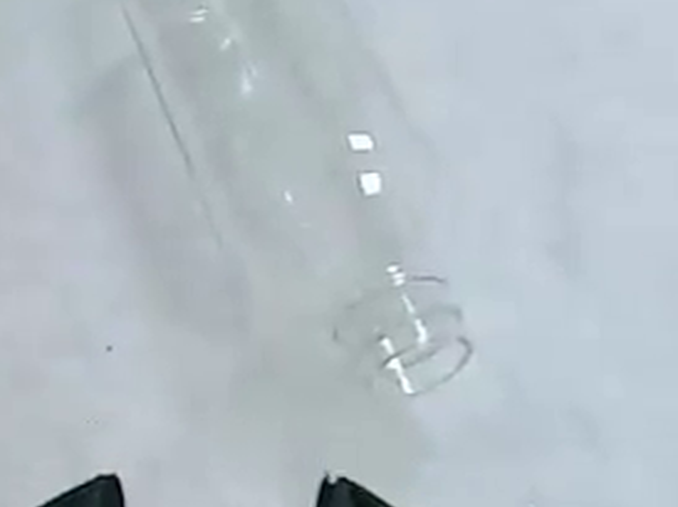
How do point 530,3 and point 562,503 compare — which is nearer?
point 562,503

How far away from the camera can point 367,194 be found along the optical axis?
0.22 metres

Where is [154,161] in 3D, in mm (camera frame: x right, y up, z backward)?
(-38, 19, -228)

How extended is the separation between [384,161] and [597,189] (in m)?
0.04

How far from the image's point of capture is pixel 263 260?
21.4 cm

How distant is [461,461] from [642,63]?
9.4 centimetres

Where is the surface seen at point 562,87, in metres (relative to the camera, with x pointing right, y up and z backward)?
(0.044, 0.032, -0.235)

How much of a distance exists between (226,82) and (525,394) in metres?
0.09

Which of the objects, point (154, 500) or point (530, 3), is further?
point (530, 3)

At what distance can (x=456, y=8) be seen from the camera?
0.25 meters

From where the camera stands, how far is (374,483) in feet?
0.62

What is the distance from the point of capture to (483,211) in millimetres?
219

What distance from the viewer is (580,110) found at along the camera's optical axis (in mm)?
232

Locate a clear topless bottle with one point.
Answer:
[268, 100]

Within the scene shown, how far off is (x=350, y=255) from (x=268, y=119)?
1.46 inches

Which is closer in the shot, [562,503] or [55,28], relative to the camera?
[562,503]

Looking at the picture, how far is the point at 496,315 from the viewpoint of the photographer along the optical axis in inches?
8.15

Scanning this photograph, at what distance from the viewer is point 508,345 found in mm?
204
